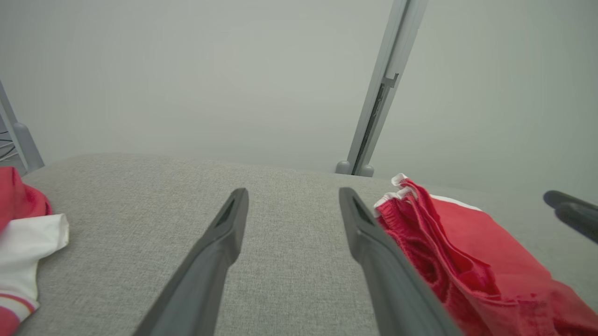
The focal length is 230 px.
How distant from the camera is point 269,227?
0.241 m

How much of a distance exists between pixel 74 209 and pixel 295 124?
0.514m

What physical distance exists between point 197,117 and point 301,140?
0.298 meters

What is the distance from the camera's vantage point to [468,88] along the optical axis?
595 mm

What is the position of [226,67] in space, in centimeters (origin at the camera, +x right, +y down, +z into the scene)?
(-18.4, -27.7, 56.9)

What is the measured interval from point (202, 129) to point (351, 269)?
1.954 ft

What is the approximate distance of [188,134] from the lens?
0.661 meters

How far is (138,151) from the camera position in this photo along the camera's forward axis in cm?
68.3

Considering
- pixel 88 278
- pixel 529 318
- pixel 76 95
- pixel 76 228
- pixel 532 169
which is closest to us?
pixel 529 318

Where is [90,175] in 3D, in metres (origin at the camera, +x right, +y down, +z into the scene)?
(-0.273, -0.003, 0.288)

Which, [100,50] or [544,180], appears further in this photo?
[544,180]

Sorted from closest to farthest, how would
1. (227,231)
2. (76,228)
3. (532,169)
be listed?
(227,231) → (76,228) → (532,169)

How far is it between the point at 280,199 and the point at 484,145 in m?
0.719

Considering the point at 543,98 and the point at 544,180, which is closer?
the point at 543,98

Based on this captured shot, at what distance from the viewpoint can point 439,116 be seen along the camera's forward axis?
63.6cm

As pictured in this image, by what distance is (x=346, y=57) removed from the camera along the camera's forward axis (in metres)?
0.564

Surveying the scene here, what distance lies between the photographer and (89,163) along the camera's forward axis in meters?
0.318

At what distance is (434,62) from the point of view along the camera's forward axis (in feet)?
1.847

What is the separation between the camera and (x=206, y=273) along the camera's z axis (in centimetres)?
6.6

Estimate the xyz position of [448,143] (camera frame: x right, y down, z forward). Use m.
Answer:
(0.448, -0.104, 0.680)

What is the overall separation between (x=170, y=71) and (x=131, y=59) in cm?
9.5

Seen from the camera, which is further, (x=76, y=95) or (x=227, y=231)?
(x=76, y=95)
